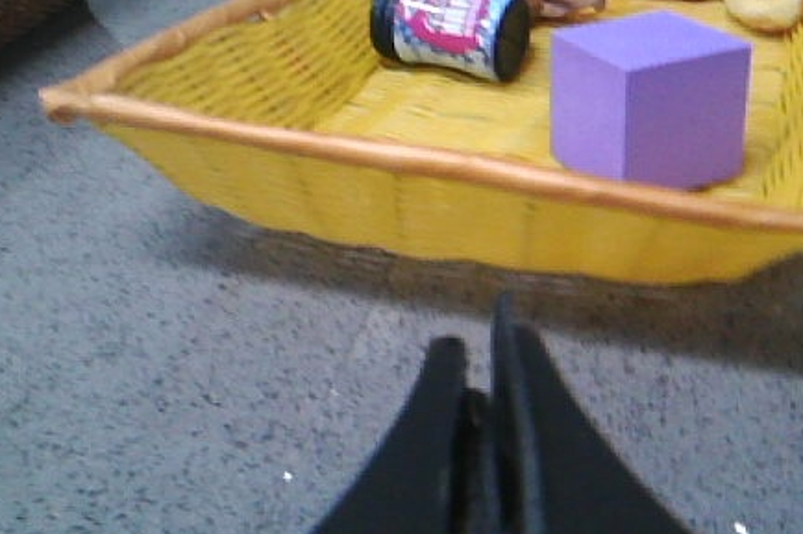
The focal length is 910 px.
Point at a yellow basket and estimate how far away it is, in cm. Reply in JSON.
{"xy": [263, 102], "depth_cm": 42.3}
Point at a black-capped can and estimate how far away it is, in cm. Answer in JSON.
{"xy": [428, 19], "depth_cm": 48.0}
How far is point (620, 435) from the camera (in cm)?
28.9
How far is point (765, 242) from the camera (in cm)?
28.0
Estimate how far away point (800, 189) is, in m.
0.336
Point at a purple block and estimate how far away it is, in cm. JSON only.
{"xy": [646, 87], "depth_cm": 35.1}
